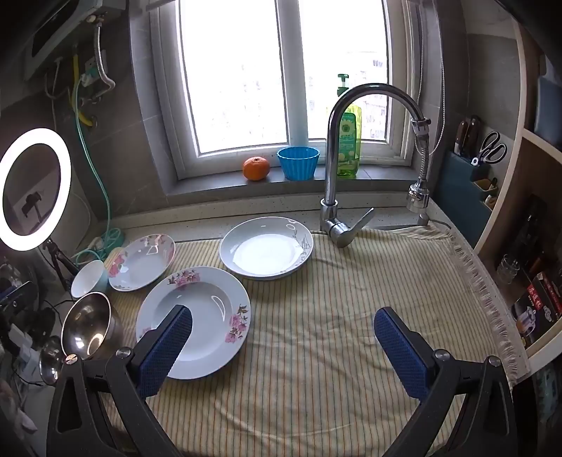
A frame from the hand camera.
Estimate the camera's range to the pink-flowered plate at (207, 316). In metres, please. Close to 0.322 m.
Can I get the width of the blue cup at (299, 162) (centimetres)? I'd say 9.4 cm.
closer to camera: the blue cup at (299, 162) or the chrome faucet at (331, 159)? That's the chrome faucet.
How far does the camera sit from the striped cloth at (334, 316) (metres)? It's about 0.316 m away.
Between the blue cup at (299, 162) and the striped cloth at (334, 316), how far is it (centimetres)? Just about 36.6 cm.
